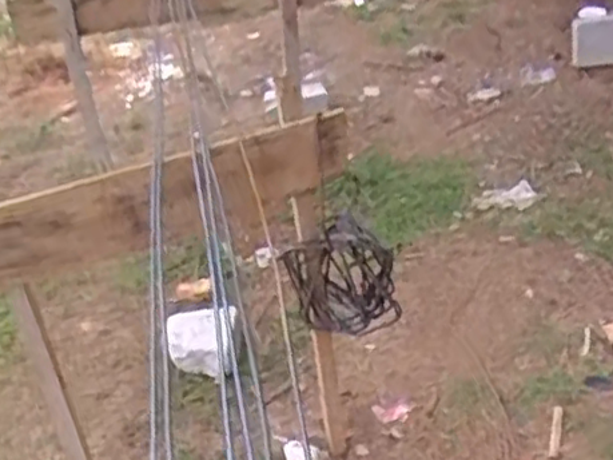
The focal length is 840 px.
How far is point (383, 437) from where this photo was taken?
1.958 metres

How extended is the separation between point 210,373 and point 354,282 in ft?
2.648

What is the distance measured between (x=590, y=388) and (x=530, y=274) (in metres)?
0.491

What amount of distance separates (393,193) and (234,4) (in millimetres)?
826

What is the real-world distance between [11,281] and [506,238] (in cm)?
156.2

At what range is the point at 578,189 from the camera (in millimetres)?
2794

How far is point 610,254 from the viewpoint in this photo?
2.427 metres

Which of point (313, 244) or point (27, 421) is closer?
point (313, 244)

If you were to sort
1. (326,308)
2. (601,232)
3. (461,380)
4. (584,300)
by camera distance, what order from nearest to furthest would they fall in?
(326,308), (461,380), (584,300), (601,232)

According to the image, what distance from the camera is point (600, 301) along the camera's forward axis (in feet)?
7.399

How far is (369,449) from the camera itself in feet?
6.335

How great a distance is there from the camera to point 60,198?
4.633 ft

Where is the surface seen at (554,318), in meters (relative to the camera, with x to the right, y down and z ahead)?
(0.654, 0.234, 2.221)

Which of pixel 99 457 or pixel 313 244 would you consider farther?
pixel 99 457

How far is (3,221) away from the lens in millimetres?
1386

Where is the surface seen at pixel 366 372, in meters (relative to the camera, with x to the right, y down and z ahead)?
(0.158, 0.373, 2.212)

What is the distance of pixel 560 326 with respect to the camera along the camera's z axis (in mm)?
2190

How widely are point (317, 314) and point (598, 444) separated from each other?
678 mm

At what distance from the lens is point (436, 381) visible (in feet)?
6.859

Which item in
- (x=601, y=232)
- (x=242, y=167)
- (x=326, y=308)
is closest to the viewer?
(x=242, y=167)

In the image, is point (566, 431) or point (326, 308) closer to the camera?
point (326, 308)

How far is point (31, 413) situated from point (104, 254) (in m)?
0.788

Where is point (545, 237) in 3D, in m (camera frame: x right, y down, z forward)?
(0.732, 0.022, 2.583)
